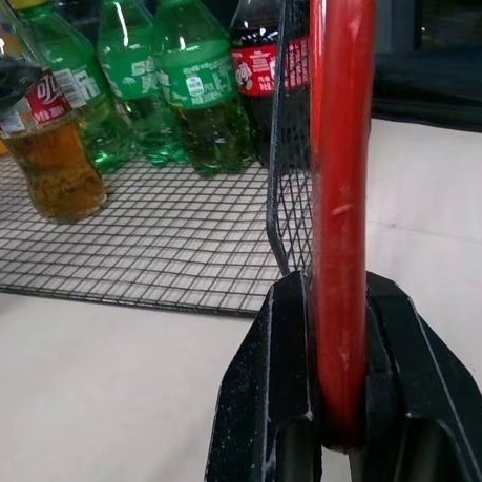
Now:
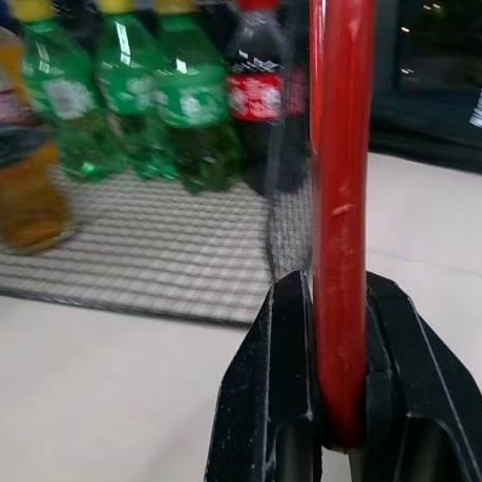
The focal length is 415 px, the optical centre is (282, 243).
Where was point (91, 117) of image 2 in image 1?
[96, 104]
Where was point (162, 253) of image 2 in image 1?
[174, 241]
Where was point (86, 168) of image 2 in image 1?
[96, 158]
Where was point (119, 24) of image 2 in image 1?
[118, 5]
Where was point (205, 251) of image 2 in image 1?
[218, 236]
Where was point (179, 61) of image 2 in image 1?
[181, 39]
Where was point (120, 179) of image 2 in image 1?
[131, 166]
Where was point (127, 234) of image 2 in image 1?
[140, 224]
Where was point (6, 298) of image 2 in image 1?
[21, 296]
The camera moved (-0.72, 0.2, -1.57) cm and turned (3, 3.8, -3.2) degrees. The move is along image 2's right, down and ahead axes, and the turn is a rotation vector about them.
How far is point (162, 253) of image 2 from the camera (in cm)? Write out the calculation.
Match in image 1: (174, 241)
Lens distortion: small
With the camera's turn undone = (174, 241) rotated by (-3, -3.8, 3.2) degrees = (144, 256)
Shift in x = 144 - 162 = -18 px
Pixels from centre = 144 - 282 = -138 px
Depth = (focal length * move right - pixels from centre * move ahead) / shift = (415 * (-0.72) - (-138) * (-1.57)) / (-18) = (-298.8 - 216.66) / (-18) = -515.46 / (-18) = 28.6 cm
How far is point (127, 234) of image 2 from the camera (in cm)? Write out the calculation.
Match in image 1: (140, 224)
Lens distortion: small
With the camera's turn undone = (140, 224) rotated by (-3, -3.8, 3.2) degrees = (109, 237)
Shift in x = 109 - 127 = -18 px
Pixels from centre = 109 - 282 = -173 px
Depth = (focal length * move right - pixels from centre * move ahead) / shift = (415 * (-0.72) - (-173) * (-1.57)) / (-18) = (-298.8 - 271.61) / (-18) = -570.41 / (-18) = 31.7 cm
